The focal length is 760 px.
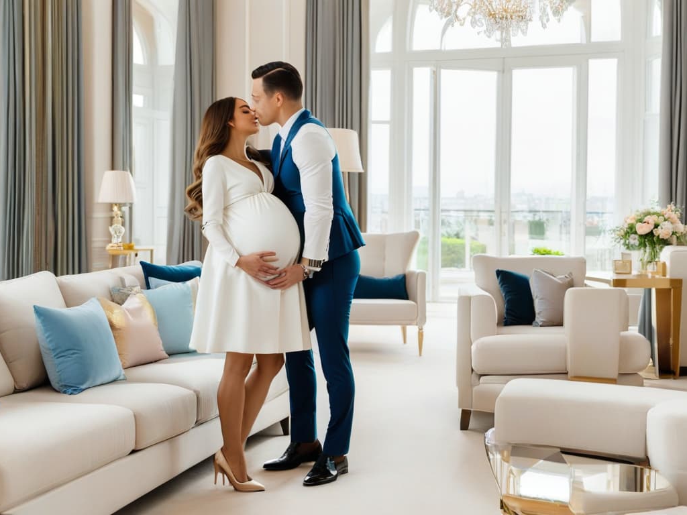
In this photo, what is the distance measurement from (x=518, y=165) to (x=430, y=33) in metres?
1.74

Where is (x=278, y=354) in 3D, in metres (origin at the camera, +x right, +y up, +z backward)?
(-0.25, -0.37, -2.89)

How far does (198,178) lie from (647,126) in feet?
20.2

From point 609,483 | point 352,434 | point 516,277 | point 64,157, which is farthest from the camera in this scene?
point 64,157

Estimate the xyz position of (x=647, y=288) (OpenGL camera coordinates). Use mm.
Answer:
(2019, -203, -5064)

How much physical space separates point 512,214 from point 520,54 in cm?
169

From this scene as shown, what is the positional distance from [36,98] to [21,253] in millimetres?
1168

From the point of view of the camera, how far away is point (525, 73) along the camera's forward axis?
8.11 metres

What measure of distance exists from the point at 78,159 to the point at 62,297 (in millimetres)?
3405

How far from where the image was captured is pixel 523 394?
8.90ft

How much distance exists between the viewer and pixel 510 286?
4399 mm

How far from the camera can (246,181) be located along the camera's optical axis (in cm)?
267

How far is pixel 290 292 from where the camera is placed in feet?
8.88

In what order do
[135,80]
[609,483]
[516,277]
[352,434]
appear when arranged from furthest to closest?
[135,80] > [516,277] > [352,434] > [609,483]

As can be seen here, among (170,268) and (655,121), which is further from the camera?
(655,121)

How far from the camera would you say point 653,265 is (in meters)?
5.19

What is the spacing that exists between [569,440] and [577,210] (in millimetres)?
5773

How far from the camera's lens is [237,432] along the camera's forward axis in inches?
106

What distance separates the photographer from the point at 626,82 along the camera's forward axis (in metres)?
7.75

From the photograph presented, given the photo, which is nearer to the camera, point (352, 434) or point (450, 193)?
point (352, 434)

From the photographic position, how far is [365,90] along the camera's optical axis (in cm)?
765

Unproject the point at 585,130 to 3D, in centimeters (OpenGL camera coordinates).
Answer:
(253, 133, -797)

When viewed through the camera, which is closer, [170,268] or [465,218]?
[170,268]
